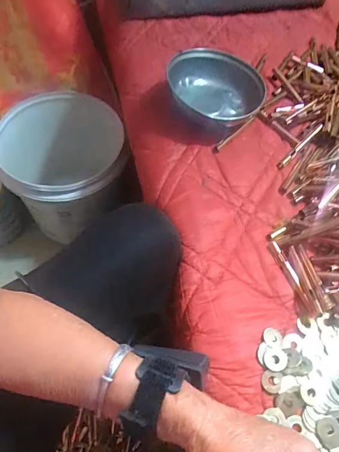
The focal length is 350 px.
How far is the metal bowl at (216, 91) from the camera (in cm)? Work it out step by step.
Endpoints: (168, 95), (265, 95)
Real size ≈ 13.6 cm
Size in the image = 265 − 168 = 97 px
Depth = focal length × real size ÷ size in the image = 350 × 13.6 ÷ 97 = 49.1 cm
